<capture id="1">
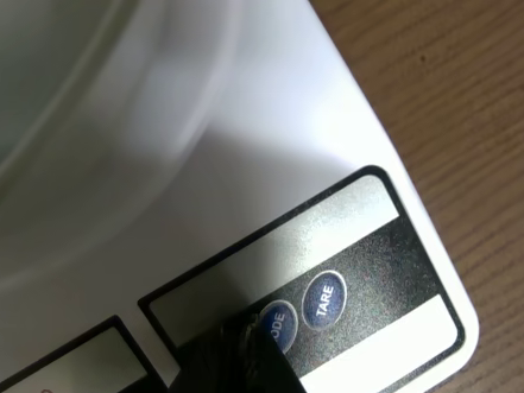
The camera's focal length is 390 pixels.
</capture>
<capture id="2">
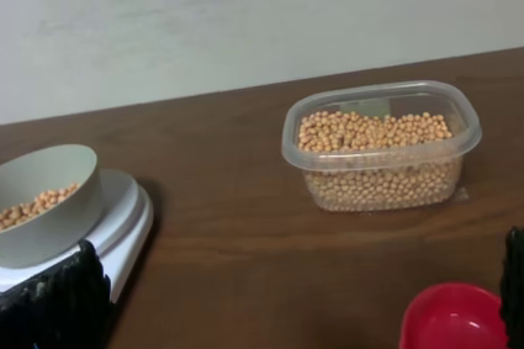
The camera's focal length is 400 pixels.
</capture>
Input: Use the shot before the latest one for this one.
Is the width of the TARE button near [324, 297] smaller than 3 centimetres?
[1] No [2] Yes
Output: [2]
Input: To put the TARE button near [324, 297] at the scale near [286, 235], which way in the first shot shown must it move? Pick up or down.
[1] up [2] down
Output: [1]
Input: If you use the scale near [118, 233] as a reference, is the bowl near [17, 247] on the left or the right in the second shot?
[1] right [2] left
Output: [2]
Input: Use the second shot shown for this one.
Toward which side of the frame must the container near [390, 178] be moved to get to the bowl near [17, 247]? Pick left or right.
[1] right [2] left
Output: [2]
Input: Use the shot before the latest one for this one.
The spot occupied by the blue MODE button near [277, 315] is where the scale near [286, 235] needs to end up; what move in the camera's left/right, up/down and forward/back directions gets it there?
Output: left 0.2 centimetres, then down 2.0 centimetres, then forward 0.2 centimetres
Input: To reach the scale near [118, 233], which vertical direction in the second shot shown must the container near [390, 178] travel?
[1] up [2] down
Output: [2]
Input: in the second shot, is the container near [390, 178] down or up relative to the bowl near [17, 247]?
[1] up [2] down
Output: [1]
